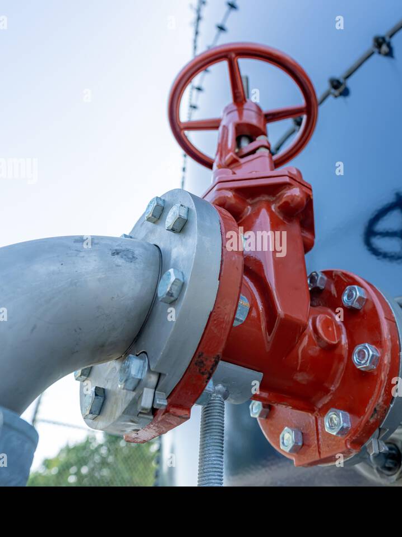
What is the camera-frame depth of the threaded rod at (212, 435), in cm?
64.8
